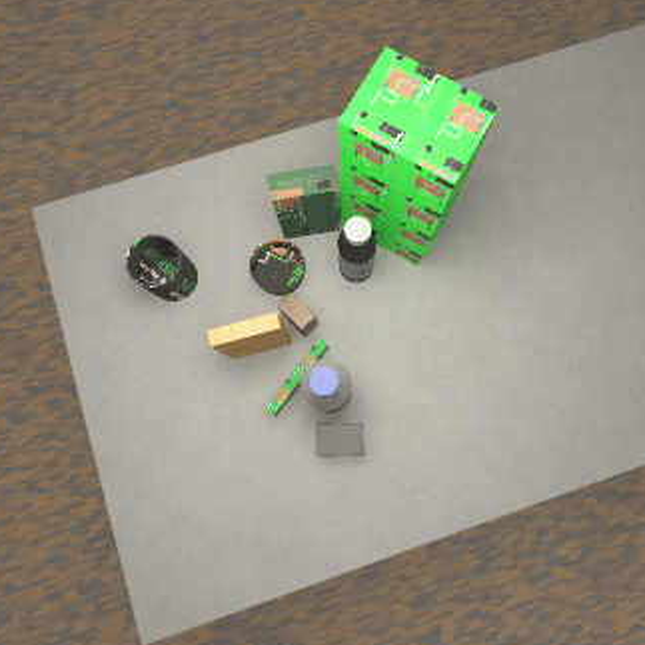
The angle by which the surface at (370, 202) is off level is 90°.
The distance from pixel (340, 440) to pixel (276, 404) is 94 mm.
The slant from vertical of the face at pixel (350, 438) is 90°.
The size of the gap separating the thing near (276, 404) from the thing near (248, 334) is 29 mm.
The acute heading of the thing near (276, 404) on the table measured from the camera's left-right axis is 52°.
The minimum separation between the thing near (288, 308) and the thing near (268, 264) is 13 mm.
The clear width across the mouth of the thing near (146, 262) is 63 mm.
